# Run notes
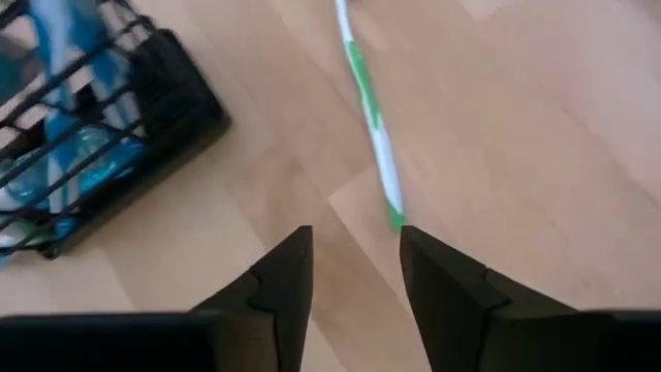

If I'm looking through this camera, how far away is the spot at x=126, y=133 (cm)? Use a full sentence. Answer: The spot at x=126, y=133 is at a depth of 18.2 cm.
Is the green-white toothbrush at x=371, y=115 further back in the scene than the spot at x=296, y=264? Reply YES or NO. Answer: YES
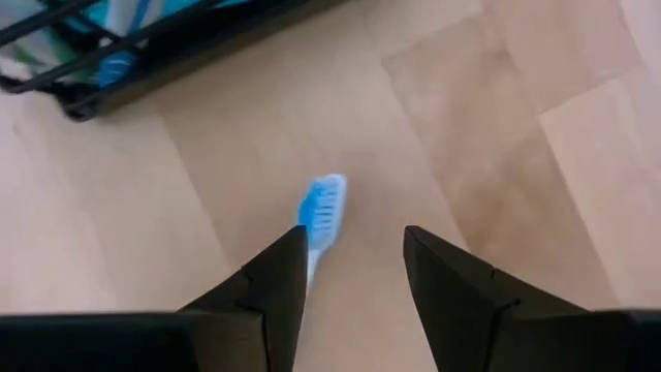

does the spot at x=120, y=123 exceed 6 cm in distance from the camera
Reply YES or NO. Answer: YES
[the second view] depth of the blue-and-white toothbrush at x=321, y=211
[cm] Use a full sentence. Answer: From the lens, the blue-and-white toothbrush at x=321, y=211 is about 12.8 cm away.
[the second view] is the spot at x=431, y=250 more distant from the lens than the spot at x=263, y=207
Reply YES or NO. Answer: NO
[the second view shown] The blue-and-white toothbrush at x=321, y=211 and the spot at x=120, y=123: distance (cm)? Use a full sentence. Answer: The direct distance between the blue-and-white toothbrush at x=321, y=211 and the spot at x=120, y=123 works out to 9.2 cm.
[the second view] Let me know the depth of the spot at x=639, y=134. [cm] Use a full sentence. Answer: The distance between the camera and the spot at x=639, y=134 comes out to 13.3 cm.
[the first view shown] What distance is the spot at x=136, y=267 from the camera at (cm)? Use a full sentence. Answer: The estimated depth of the spot at x=136, y=267 from the camera is 21.6 cm.
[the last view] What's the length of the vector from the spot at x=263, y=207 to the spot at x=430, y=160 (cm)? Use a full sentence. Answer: A string stretched from the spot at x=263, y=207 to the spot at x=430, y=160 would measure 7.1 cm.
